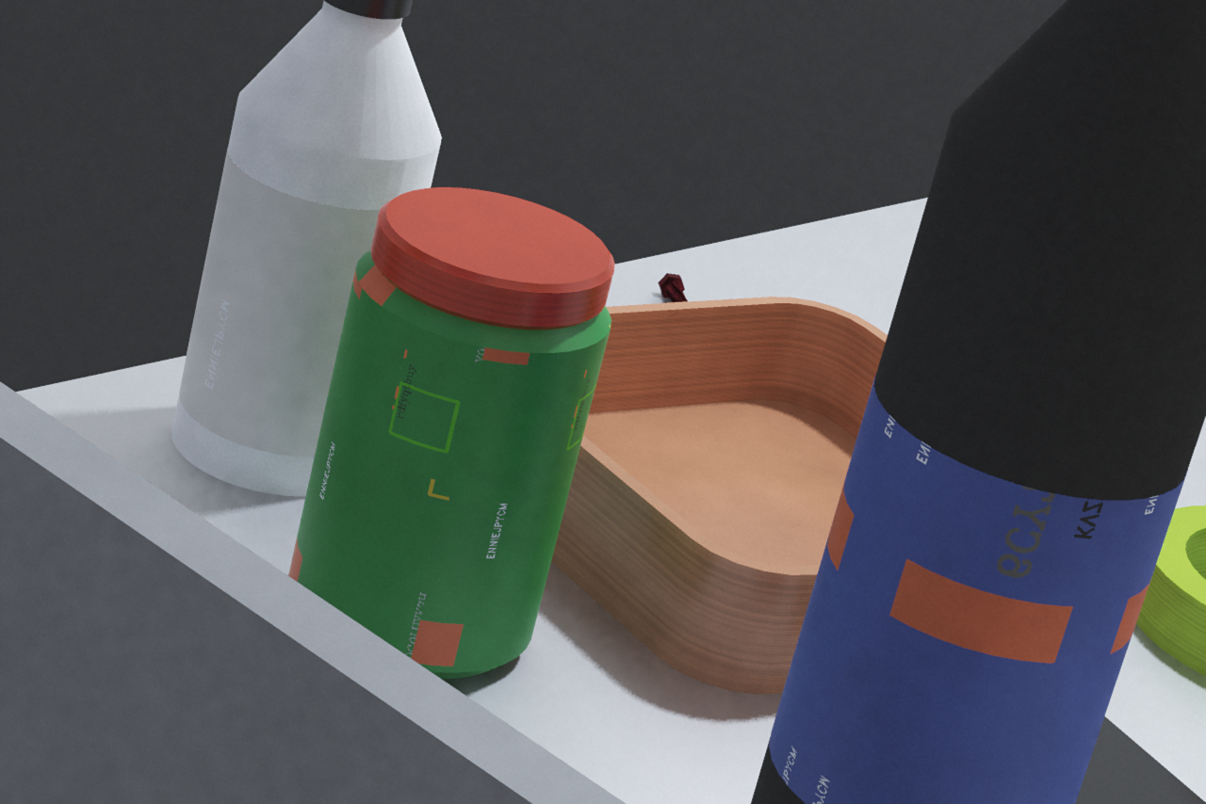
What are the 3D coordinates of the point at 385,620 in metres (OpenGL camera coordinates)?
(-0.066, -0.066, -1.005)

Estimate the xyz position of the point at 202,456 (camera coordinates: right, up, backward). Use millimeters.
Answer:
(-134, -18, -1111)

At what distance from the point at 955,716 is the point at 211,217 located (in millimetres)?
2296

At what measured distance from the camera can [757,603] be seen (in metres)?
1.045

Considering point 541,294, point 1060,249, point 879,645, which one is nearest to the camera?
point 1060,249

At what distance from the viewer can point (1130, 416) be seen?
33.81 inches

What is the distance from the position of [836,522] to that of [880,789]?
0.242ft

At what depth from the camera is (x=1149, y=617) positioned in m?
1.164

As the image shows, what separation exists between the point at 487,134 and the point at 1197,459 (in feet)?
7.345

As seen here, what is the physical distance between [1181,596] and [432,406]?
0.311 metres

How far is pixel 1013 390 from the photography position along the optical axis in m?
0.857

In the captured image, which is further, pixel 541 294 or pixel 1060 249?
pixel 541 294

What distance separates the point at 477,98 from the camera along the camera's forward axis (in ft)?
11.831

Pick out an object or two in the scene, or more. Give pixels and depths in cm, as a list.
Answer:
- bolt (673, 287): 134.0 cm

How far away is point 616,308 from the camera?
120.8 cm

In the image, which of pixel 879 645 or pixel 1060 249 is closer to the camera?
pixel 1060 249

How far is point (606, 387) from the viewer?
121.8 cm

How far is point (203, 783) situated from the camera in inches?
31.49
